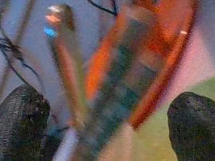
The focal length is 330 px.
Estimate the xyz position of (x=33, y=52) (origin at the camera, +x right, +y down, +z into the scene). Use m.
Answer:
(-0.139, -0.052, 0.599)

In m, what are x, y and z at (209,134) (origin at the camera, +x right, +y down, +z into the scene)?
(0.024, 0.013, 0.080)

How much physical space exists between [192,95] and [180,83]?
191mm

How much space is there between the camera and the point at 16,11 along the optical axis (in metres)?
0.55

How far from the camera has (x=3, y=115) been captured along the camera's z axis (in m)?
0.08

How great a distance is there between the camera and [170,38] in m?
0.36

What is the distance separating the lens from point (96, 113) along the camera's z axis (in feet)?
0.30

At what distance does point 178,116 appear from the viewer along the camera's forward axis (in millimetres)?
98

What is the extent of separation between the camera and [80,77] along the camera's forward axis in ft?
0.35

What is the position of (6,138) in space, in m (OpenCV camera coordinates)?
(-0.023, 0.013, 0.072)

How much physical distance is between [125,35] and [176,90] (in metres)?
0.21

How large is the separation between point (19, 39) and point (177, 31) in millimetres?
337

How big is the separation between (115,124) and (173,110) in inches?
0.88

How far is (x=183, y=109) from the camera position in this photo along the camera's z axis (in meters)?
0.10

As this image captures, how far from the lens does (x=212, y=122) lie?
0.268 ft

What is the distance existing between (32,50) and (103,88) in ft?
1.74

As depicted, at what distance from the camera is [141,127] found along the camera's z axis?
27.4 cm
